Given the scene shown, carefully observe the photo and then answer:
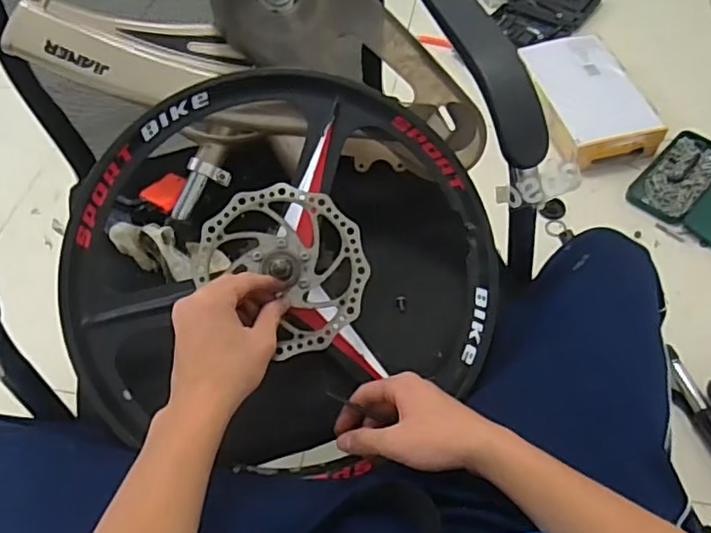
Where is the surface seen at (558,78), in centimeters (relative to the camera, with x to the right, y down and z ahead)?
(47.2, -43.8, 140.1)

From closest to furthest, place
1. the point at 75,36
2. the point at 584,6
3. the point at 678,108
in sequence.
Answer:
the point at 75,36 → the point at 678,108 → the point at 584,6

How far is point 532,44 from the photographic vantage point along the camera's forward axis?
58.34 inches

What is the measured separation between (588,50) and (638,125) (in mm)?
235

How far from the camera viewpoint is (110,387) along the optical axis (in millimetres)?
559

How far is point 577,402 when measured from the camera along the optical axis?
0.542 m

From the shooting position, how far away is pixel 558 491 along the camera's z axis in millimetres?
400

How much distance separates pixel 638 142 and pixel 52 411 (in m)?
1.198

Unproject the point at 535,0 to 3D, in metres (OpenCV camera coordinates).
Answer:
(0.485, -0.717, 1.620)

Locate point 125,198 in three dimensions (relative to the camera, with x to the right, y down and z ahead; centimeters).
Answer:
(-27.1, -8.0, 70.8)

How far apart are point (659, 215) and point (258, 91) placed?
3.097ft

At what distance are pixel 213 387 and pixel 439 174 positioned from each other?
316 millimetres

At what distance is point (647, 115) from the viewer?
1.286 metres

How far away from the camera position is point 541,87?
1.404m

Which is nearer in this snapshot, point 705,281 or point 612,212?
point 705,281

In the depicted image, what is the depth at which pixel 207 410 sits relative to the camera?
0.414 metres

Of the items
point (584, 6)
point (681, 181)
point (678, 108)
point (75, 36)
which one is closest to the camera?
point (75, 36)

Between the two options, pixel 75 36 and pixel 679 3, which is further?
pixel 679 3

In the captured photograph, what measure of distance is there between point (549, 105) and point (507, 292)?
880 millimetres

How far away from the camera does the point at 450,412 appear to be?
45.8 centimetres

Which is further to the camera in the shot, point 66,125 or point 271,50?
point 66,125

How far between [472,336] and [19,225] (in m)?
1.211

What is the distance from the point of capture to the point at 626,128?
51.12 inches
